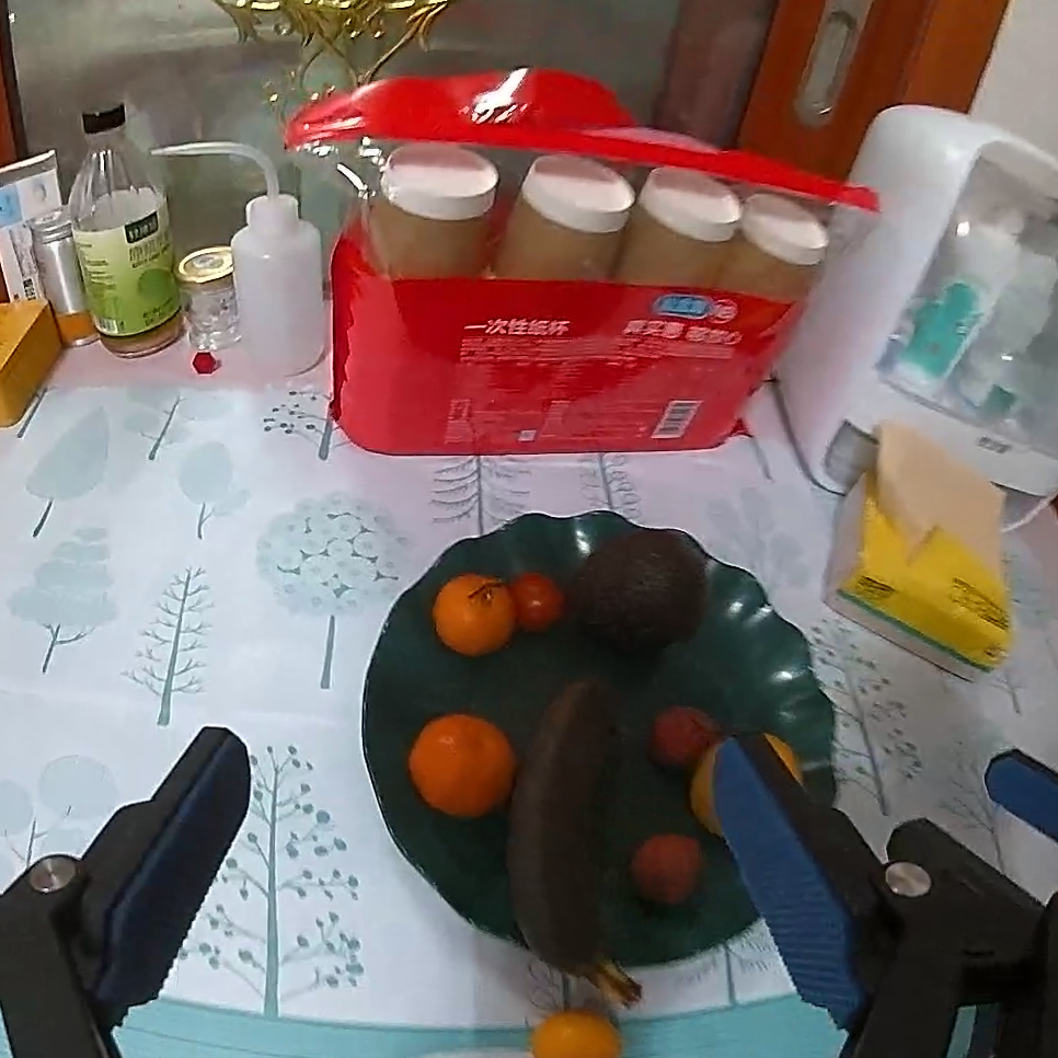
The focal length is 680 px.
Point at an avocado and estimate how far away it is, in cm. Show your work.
Pixel: (639, 587)
Endpoints: (568, 592), (708, 592)
Apparent size = 708 - 568 = 140 px
True size ≈ 7.2 cm
Depth = focal length × true size / apparent size = 680 × 7.2 / 140 = 35.0 cm
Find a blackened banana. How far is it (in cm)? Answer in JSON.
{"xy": [562, 826], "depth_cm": 25.2}
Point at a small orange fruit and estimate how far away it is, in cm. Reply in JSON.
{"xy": [576, 1042], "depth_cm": 21.4}
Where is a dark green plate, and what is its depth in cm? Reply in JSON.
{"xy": [762, 683], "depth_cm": 33.9}
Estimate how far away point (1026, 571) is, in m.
0.440
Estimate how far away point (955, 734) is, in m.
0.342
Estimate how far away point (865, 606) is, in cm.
37.2
